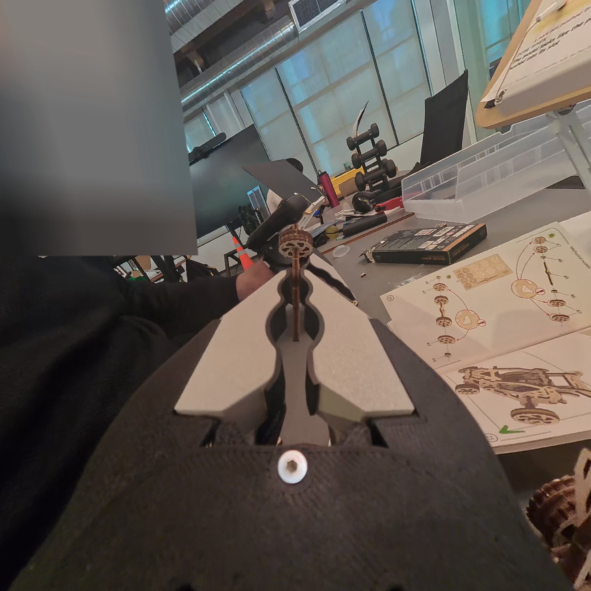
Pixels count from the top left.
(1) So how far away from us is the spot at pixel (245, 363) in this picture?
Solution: 76 millimeters
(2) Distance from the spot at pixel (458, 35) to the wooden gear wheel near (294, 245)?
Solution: 5590 millimeters
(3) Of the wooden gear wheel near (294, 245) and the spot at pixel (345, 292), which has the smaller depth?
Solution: the wooden gear wheel near (294, 245)
